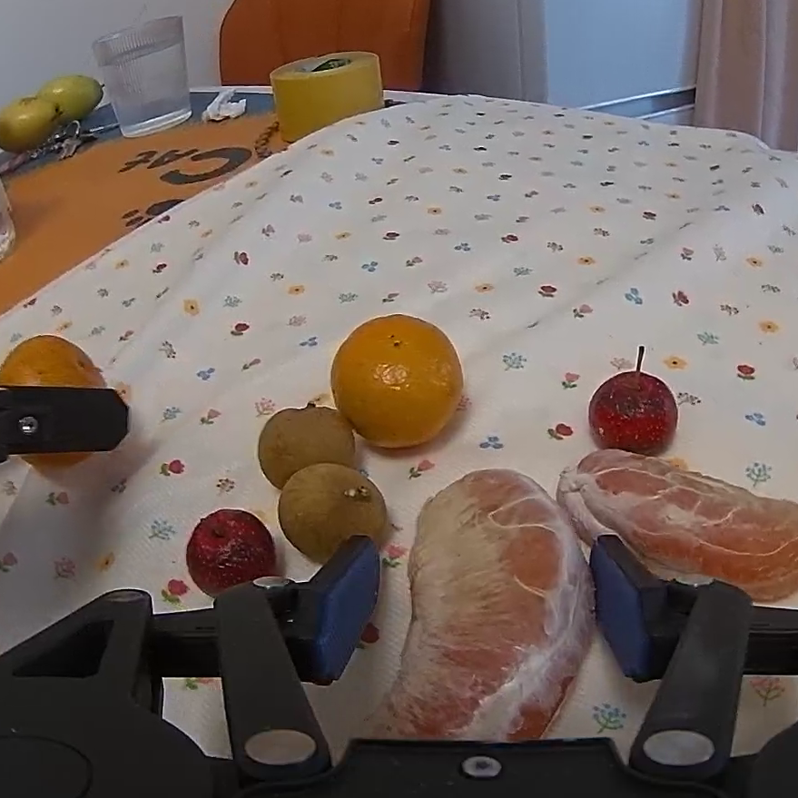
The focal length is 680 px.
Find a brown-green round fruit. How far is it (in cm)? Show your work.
Location: (328, 502)
Opposite edges: (281, 524), (379, 493)
Span in the image = √((379 - 281)² + (524 - 493)²) = 103 px
Actual span ≈ 2.7 cm
Distance = focal length · actual span / span in the image = 680 · 2.7 / 103 = 17.8 cm
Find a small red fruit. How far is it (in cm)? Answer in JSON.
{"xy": [227, 551], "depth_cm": 15.7}
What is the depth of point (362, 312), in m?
0.263
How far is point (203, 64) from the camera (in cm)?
108.4
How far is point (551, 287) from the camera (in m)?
0.269
